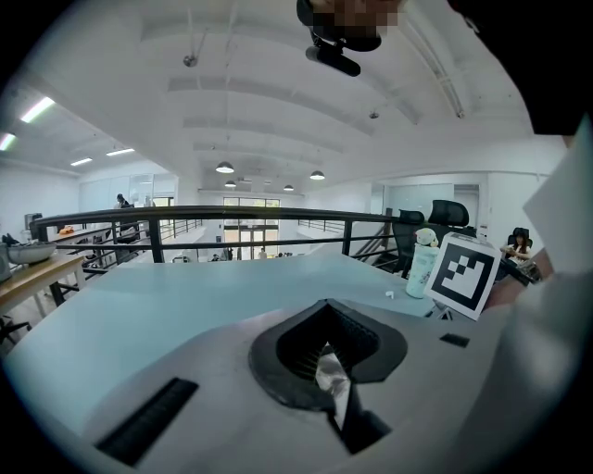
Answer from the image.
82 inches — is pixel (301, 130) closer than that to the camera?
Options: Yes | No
No

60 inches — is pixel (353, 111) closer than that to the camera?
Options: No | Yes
No

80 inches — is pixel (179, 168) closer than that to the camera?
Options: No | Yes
No

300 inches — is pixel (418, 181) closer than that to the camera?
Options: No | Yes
Yes

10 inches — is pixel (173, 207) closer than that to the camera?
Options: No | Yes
No

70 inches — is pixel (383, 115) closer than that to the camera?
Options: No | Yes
No

